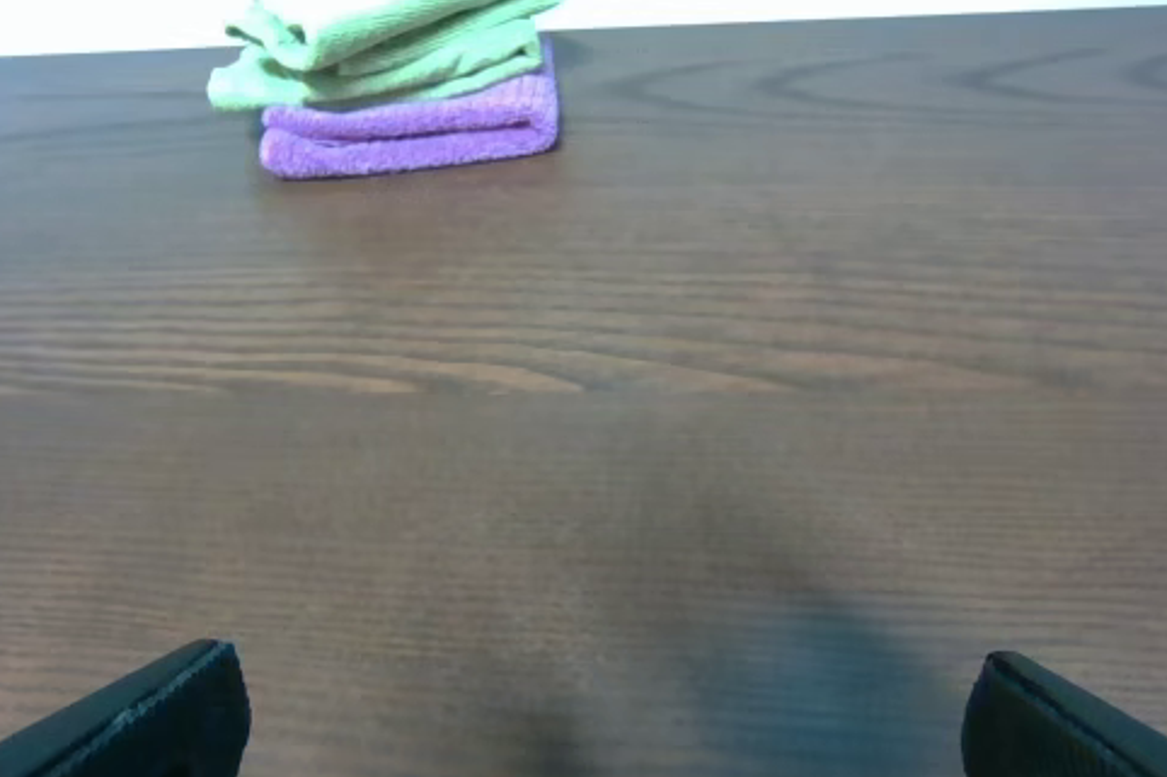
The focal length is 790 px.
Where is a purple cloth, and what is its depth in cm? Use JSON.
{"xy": [499, 124], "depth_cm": 40.5}
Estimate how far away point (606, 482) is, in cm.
25.6
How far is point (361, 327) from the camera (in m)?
0.321
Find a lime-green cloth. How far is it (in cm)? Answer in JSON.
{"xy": [429, 39], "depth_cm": 40.2}
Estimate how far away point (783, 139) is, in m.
0.410
